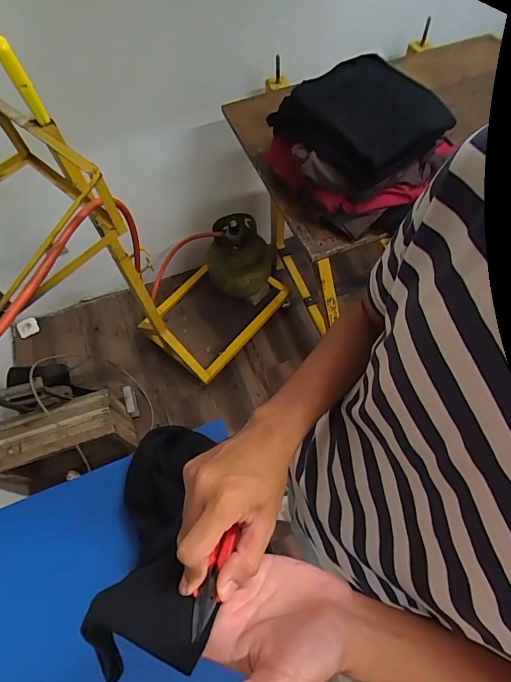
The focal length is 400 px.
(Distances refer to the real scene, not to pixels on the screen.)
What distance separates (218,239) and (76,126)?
59.0 centimetres

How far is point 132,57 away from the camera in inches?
35.42

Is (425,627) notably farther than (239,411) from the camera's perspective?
No

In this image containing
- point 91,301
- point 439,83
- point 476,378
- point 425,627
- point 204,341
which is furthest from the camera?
point 91,301

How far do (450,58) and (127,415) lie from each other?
155.1 centimetres

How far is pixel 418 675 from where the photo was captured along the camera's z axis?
0.908 feet

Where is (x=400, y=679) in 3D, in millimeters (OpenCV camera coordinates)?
(100, 234, 274)

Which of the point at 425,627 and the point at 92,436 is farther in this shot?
the point at 92,436

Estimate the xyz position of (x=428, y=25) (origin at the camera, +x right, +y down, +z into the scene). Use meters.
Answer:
(0.556, -1.013, 1.274)

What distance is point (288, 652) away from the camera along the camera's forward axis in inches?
9.58

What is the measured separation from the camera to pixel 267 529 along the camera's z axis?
0.972 ft

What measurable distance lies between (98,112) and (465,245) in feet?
4.131

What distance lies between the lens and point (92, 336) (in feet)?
5.924

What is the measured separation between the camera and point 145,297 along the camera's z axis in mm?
1322

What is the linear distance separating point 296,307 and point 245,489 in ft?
5.085

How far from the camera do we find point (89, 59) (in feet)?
3.041

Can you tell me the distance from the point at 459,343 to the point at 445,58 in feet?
4.210

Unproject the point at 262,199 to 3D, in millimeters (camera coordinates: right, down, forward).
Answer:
(28, -596, 1663)

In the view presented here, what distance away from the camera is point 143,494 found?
2.152 ft

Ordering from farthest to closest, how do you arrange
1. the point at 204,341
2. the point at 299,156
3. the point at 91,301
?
1. the point at 91,301
2. the point at 204,341
3. the point at 299,156

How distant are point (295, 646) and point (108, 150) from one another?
5.028 feet

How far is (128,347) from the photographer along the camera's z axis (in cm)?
172.7

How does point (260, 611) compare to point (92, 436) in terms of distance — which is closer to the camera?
point (260, 611)
